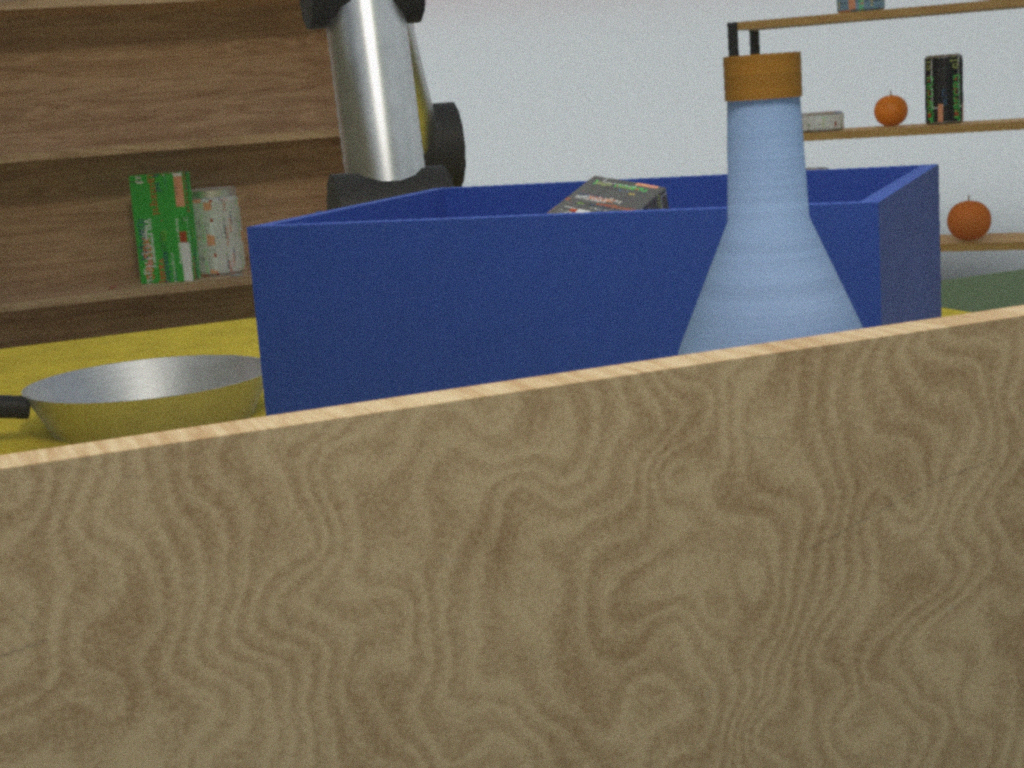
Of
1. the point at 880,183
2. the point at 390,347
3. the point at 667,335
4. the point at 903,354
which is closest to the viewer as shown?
the point at 903,354

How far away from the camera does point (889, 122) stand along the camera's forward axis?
9.152 ft

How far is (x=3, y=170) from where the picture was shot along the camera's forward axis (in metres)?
2.503

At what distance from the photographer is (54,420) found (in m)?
1.415

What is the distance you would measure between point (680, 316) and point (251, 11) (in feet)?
6.236

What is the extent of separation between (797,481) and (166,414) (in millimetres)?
936

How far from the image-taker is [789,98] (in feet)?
1.918

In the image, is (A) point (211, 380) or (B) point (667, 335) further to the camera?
(A) point (211, 380)

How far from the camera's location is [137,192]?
245.6 centimetres

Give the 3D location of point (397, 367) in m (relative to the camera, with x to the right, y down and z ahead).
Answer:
(-0.072, -0.010, 0.965)

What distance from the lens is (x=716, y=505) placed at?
0.544 metres

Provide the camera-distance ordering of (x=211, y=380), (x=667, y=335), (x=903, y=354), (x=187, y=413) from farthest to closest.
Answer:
(x=211, y=380), (x=187, y=413), (x=667, y=335), (x=903, y=354)

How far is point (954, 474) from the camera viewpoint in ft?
1.912

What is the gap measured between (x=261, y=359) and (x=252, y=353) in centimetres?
89.2

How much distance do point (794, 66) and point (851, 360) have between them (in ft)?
0.383

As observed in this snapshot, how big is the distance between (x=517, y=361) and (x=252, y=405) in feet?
1.973

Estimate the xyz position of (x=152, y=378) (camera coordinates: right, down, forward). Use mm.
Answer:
(-376, -6, 1597)

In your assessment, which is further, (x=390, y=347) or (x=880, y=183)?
(x=880, y=183)

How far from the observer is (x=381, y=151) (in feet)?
4.428

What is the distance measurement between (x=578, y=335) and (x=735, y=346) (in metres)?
0.335

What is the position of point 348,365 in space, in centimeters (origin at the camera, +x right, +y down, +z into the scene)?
(-10.5, -1.2, 97.8)

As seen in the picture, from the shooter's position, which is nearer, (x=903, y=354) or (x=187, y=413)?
(x=903, y=354)

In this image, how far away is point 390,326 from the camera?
96.1 centimetres
